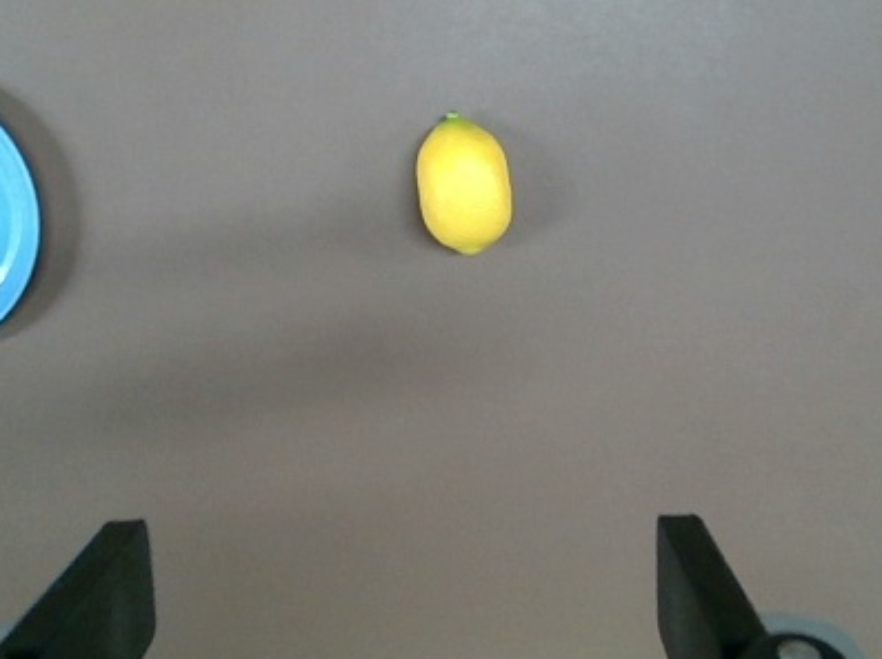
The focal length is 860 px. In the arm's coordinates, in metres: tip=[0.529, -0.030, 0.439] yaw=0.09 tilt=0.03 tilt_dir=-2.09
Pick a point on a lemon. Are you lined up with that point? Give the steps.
Lemon: at (465, 185)
Going straight down, the gripper lands at: (452, 221)
Error right in the image ≈ 0.008 m
Error up in the image ≈ 0.024 m
Image right, in the arm's axes = (cos(yaw), sin(yaw)) = (cos(0.09), sin(0.09)) = (0.996, 0.090)
Image up, in the arm's axes = (-sin(yaw), cos(yaw)) = (-0.090, 0.996)
Move = error right × image right + error up × image up = 0.008 × (0.996, 0.090) + 0.024 × (-0.090, 0.996) = (0.006, 0.025) m
Target = tip + move = (0.529, -0.030) + (0.006, 0.025) = (0.535, -0.005) m
Distance to move = √(0.006² + 0.025²) = 0.026 m
Lined up (within 0.02 m)? 0.026 ≥ 0.02, so no
